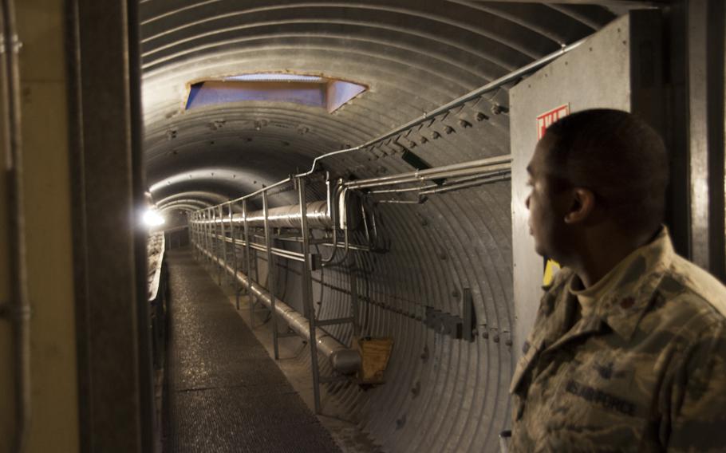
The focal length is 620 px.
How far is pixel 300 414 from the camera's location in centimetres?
680

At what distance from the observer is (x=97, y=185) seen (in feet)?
5.32

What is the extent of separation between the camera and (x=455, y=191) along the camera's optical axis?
212 inches

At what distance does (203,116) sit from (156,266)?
172 inches

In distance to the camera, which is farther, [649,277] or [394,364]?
[394,364]

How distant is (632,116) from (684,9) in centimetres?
100

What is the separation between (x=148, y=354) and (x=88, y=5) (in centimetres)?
95

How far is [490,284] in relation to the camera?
216 inches

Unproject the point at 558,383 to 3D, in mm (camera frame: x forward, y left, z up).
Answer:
(1785, -561, -451)

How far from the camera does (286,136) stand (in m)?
9.09

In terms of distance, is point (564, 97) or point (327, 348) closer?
point (564, 97)

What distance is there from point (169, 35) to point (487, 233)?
2954 millimetres

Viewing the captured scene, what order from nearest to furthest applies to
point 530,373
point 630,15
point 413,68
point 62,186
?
point 62,186
point 530,373
point 630,15
point 413,68

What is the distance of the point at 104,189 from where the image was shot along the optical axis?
163 cm

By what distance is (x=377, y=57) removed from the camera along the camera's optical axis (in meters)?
4.78

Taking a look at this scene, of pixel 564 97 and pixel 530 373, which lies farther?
pixel 564 97

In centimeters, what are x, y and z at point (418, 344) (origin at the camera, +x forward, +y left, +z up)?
(725, -65, -138)

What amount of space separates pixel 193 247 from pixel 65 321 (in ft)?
128

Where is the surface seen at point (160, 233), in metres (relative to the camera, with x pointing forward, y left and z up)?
(22.47, 7.32, -0.25)

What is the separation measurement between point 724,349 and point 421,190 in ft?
14.8

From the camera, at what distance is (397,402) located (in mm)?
7375

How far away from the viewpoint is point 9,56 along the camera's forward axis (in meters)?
1.35

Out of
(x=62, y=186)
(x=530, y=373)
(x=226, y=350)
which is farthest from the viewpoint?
(x=226, y=350)
